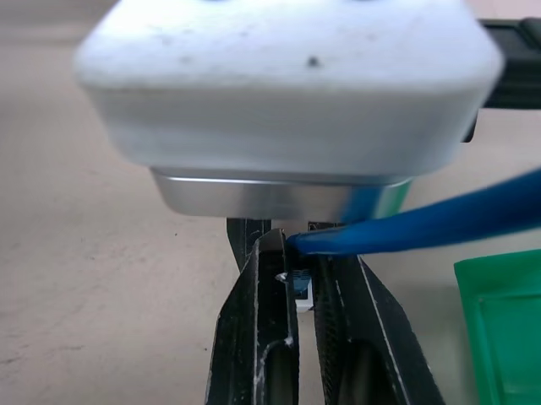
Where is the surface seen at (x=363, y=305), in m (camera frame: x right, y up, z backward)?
(0.018, -0.020, -0.063)

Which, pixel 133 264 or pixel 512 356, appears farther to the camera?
pixel 133 264

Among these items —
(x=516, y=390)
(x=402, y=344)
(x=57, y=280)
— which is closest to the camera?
(x=402, y=344)

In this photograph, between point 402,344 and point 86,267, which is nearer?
point 402,344

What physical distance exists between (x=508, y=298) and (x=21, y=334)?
0.596 ft

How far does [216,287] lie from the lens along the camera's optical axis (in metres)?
0.140

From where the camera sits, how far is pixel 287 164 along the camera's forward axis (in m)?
0.047

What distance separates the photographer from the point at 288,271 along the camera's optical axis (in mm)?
71

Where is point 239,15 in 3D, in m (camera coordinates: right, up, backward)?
(-0.004, 0.024, -0.043)

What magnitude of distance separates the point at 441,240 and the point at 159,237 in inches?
4.91

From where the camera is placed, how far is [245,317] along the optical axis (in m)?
0.062

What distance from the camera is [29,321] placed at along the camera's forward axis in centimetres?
13.2

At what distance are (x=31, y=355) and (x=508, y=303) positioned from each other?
177 mm

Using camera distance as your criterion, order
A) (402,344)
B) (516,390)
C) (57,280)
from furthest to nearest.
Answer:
(57,280) > (516,390) > (402,344)

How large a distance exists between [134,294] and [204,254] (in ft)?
0.108

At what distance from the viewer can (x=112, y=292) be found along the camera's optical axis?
0.138 meters

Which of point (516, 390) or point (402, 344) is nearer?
point (402, 344)

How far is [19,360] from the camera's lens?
127 mm

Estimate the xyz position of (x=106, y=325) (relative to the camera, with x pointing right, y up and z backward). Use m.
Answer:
(-0.066, -0.050, -0.133)

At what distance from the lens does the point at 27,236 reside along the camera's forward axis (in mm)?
144

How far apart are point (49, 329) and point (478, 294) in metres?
0.163

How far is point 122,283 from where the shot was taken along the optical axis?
0.457 feet
